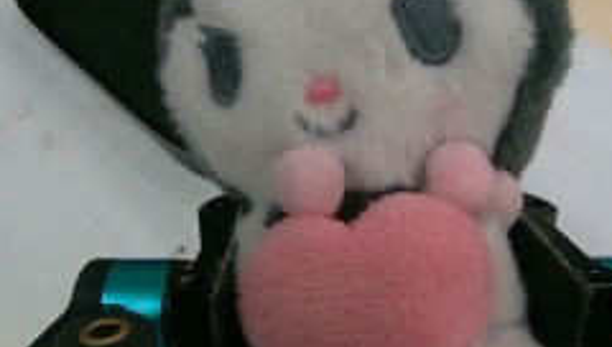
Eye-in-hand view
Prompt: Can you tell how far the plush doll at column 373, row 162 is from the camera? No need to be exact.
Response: 74 millimeters

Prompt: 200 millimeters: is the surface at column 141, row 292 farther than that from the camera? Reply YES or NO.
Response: NO

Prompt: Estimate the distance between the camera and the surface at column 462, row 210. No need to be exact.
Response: 73 millimeters

